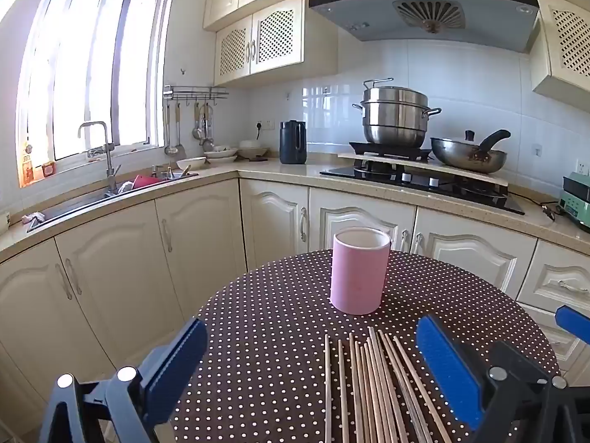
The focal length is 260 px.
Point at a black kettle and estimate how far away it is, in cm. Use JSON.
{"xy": [293, 141], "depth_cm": 123.5}
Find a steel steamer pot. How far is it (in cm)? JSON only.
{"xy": [394, 113], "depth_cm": 85.5}
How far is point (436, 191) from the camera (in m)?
0.78
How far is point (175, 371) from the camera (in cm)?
8.1
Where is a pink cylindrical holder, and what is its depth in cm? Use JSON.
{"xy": [360, 276], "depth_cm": 34.8}
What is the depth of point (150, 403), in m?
0.06
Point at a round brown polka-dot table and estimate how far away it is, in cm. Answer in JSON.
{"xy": [267, 343], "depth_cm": 32.1}
